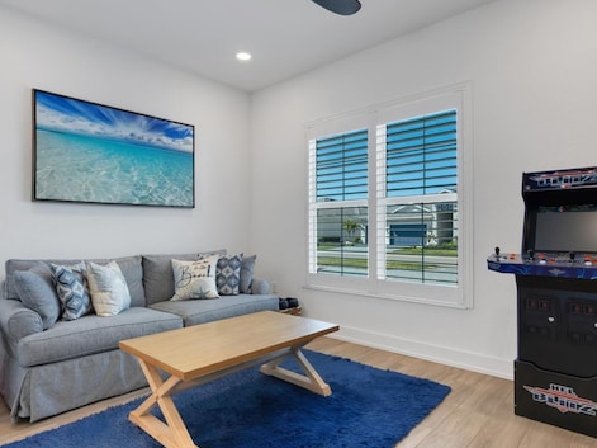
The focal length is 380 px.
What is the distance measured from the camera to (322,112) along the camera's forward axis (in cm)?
402

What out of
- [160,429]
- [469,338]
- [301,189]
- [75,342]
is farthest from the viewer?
[301,189]

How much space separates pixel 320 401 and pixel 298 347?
1.18ft

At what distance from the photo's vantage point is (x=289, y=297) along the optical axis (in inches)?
170

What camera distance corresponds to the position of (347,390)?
2.56 meters

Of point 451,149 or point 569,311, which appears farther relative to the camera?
point 451,149

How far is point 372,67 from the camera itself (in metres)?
3.61

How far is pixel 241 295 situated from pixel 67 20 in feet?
9.18

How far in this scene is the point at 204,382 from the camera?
2051mm

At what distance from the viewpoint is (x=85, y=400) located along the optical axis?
2.38m

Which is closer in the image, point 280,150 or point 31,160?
point 31,160

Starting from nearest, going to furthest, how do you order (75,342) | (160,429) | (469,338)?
(160,429)
(75,342)
(469,338)

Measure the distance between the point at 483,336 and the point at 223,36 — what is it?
11.0ft

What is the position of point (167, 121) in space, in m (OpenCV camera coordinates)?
(-1.35, -1.06, 3.93)

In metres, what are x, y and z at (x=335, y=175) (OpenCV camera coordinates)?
(0.39, -0.50, 3.93)

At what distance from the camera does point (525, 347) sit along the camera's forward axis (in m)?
2.22

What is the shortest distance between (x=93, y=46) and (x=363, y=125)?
2.57m

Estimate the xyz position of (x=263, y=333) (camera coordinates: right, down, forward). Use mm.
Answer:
(-218, 675, 2318)

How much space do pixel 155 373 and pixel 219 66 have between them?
10.4 ft

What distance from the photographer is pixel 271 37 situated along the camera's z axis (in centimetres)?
342

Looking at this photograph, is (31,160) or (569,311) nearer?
(569,311)

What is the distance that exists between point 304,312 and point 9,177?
2962 mm

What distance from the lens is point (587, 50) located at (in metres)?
2.48
